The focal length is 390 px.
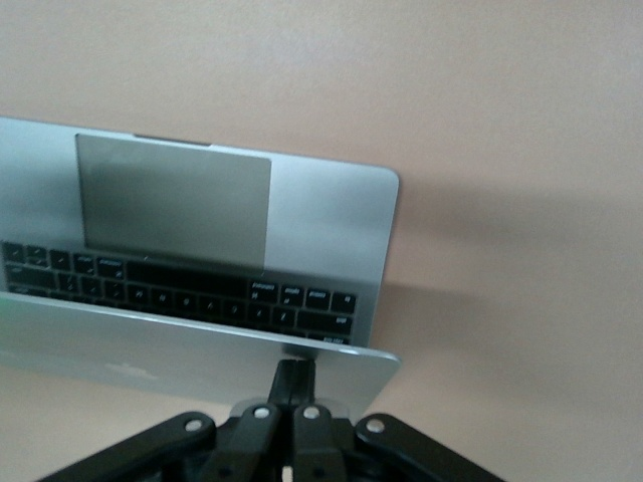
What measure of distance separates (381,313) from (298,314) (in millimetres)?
62

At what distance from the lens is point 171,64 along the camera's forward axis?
24.9 centimetres

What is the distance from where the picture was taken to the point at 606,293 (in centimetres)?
27.3

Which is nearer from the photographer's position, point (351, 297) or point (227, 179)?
point (227, 179)

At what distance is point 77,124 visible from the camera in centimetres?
26.7

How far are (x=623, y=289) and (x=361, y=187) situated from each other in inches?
7.85

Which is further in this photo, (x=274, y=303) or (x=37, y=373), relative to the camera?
(x=37, y=373)

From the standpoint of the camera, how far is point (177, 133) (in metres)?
0.263

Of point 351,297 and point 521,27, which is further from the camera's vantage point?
point 351,297

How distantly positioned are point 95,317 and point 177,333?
0.036 metres

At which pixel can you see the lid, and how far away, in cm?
(181, 352), 18.6 cm

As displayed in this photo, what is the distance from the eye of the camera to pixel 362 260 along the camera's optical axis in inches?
10.70

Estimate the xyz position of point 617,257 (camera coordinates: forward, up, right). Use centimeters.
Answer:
(26.4, -1.0, 20.1)

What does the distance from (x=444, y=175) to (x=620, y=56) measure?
11.8 centimetres

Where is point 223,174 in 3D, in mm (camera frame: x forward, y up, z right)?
(261, 46, -67)

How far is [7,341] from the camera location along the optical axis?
0.206m

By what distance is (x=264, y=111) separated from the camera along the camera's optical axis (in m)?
0.253

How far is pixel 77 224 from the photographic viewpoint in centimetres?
28.4
